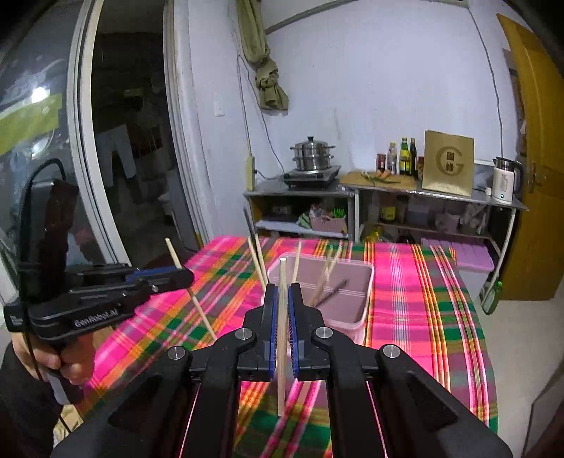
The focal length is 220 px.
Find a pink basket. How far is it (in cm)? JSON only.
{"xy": [320, 223], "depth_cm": 132.1}
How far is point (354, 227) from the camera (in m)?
1.228
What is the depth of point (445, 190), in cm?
87.4
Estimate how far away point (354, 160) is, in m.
1.456
